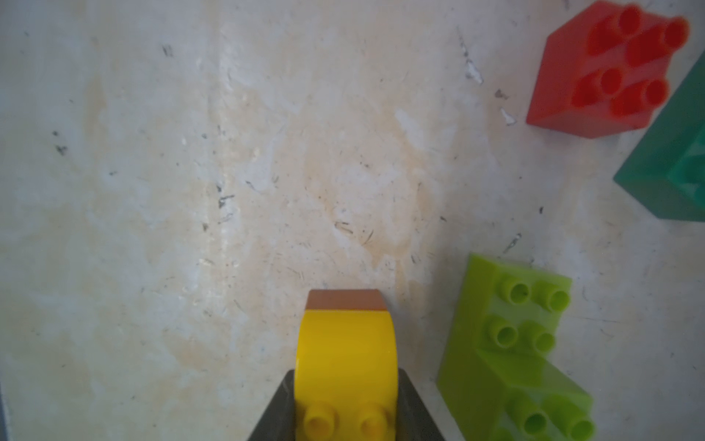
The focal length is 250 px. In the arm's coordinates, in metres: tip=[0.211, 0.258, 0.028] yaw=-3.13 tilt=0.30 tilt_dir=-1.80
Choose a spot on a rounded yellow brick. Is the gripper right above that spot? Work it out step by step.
Rounded yellow brick: pixel (345, 343)
Going straight down, the gripper lands at: (349, 375)
Offset right in the image ≈ -0.003 m
Offset up in the image ≈ 0.023 m
Image right, in the arm's axes = (cos(yaw), sin(yaw)) = (cos(-3.13), sin(-3.13)) = (-1.000, -0.012)
Image up, in the arm's axes = (-sin(yaw), cos(yaw)) = (0.012, -1.000)
Move = offset right * image right + offset up * image up = -0.003 * (-1.000, -0.012) + 0.023 * (0.012, -1.000) = (0.003, -0.023) m
New position = tip + move = (0.211, 0.258) + (0.003, -0.023) = (0.214, 0.235) m
Length of the move = sqrt(0.003^2 + (-0.023)^2) = 0.023 m
Lined up (within 0.02 m)? 0.023 >= 0.02, so no
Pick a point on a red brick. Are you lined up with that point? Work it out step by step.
Red brick: pixel (607, 72)
Going straight down, the gripper lands at: (349, 375)
Offset right in the image ≈ 0.082 m
Offset up in the image ≈ 0.101 m
Image right, in the arm's axes = (cos(yaw), sin(yaw)) = (cos(-3.13), sin(-3.13)) = (-1.000, -0.012)
Image up, in the arm's axes = (-sin(yaw), cos(yaw)) = (0.012, -1.000)
Move = offset right * image right + offset up * image up = 0.082 * (-1.000, -0.012) + 0.101 * (0.012, -1.000) = (-0.081, -0.102) m
New position = tip + move = (0.211, 0.258) + (-0.081, -0.102) = (0.130, 0.156) m
Length of the move = sqrt((-0.081)^2 + (-0.102)^2) = 0.130 m
Lined up (within 0.02 m)? 0.130 >= 0.02, so no
